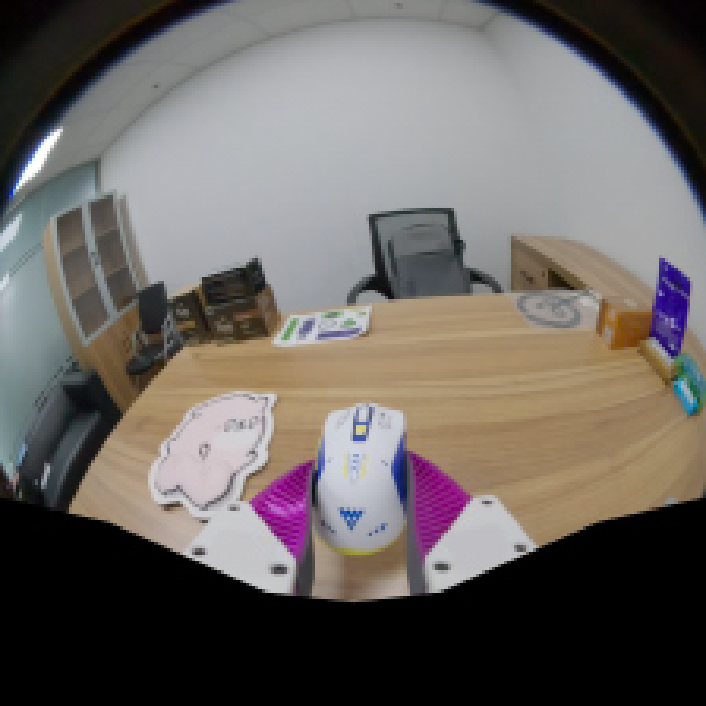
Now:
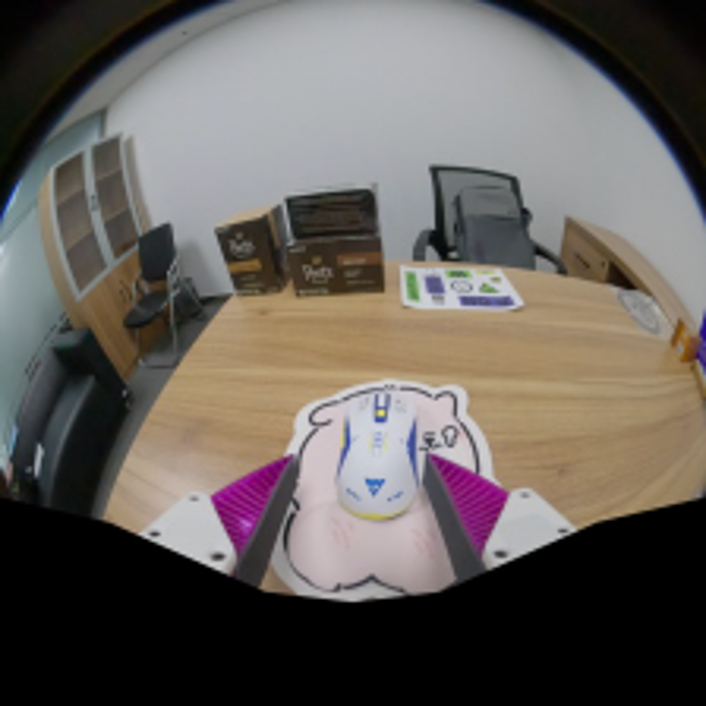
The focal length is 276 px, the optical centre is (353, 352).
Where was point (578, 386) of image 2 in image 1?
[382, 391]
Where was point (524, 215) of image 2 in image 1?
[458, 245]
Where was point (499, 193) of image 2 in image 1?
[430, 230]
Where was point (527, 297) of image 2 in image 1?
[377, 324]
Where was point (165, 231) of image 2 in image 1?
[160, 289]
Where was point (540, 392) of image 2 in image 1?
[336, 397]
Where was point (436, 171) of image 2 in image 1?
[373, 219]
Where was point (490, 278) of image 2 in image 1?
[357, 314]
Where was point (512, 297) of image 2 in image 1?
[361, 327]
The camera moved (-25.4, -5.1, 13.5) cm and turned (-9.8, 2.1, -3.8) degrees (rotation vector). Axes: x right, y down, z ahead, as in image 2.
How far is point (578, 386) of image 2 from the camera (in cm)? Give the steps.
Same point in image 1: (382, 391)
Lens distortion: too large to triangulate
Depth ≈ 25.2 cm
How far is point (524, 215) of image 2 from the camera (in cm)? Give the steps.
Same point in image 1: (458, 245)
Lens distortion: too large to triangulate
Depth ≈ 85.8 cm
